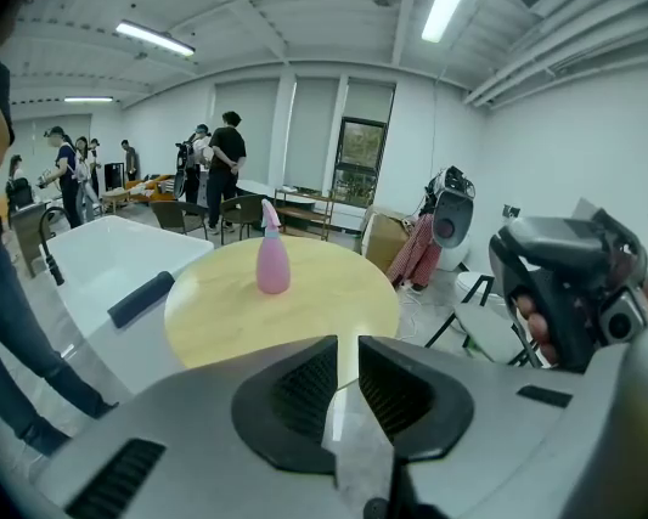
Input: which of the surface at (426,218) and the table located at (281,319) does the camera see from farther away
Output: the surface at (426,218)
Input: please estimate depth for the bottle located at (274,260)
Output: approximately 0.38 meters
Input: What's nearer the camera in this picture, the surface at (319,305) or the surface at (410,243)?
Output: the surface at (319,305)
